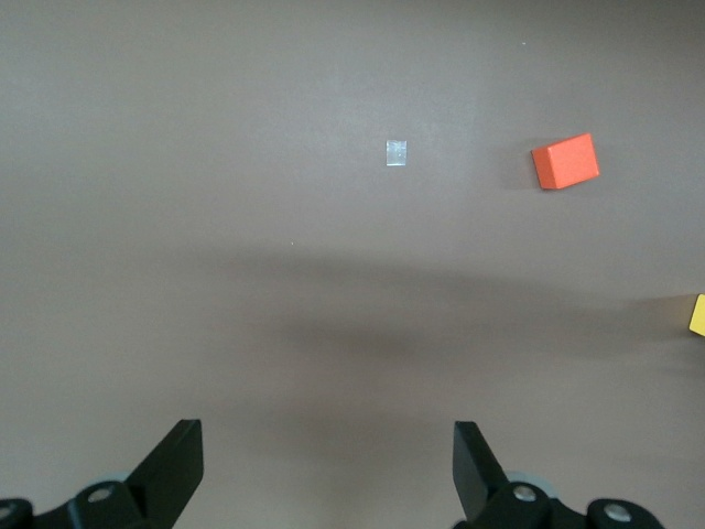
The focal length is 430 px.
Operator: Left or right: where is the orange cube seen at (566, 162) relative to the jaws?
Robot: right
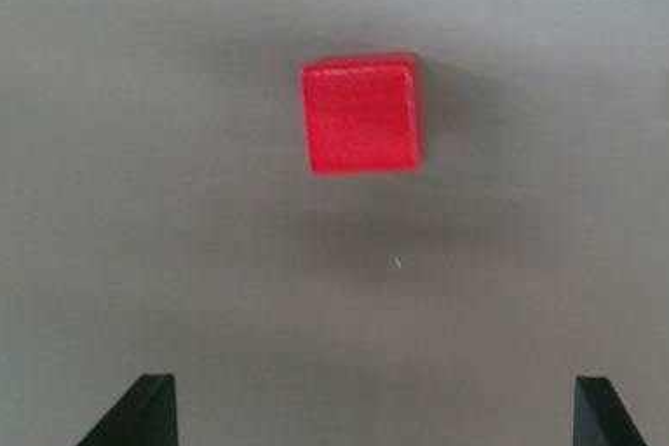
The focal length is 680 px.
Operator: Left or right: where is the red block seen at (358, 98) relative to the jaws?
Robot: left
